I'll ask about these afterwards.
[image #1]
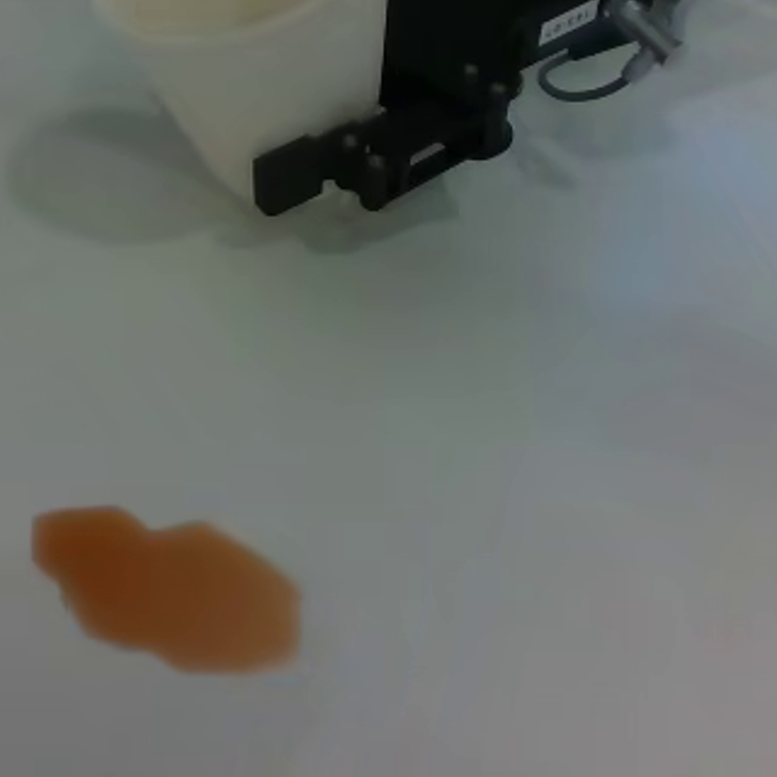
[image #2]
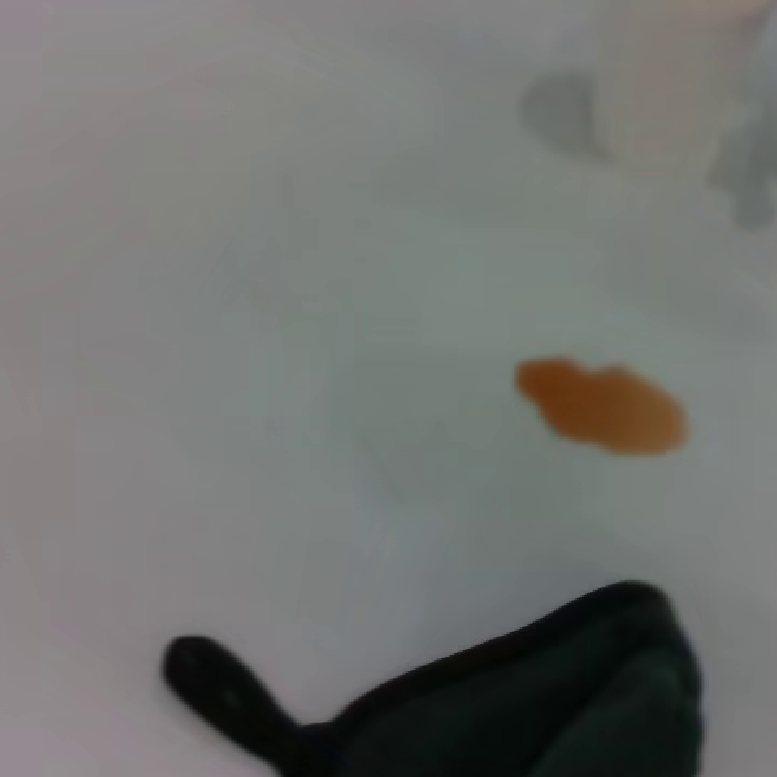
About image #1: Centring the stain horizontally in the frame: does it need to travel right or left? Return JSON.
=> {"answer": "right"}
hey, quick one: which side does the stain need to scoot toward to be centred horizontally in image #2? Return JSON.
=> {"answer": "left"}
